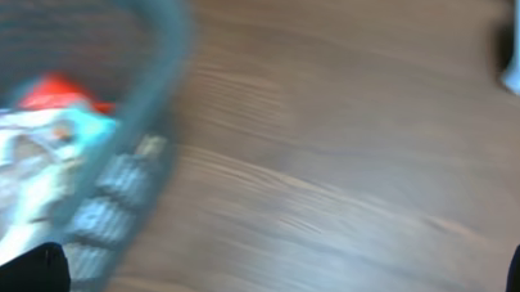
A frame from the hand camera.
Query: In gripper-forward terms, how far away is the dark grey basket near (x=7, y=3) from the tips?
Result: 34.9 centimetres
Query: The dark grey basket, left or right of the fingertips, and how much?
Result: Left by 27.3 centimetres
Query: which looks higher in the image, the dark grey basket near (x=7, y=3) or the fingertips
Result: The dark grey basket near (x=7, y=3)
